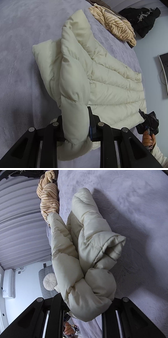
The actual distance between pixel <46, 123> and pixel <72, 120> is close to 0.101 m.
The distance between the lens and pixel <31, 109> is 0.121 m.
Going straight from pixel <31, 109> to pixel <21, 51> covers 0.127 m.
